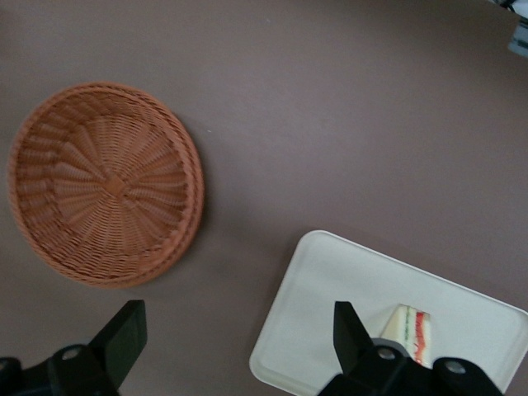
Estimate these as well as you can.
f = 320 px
The gap between the jaw tips and the sandwich is about 0.393m.
The gap between the jaw tips and the tray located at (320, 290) is about 0.358m.
The gap between the jaw tips and the basket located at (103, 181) is about 0.417m.
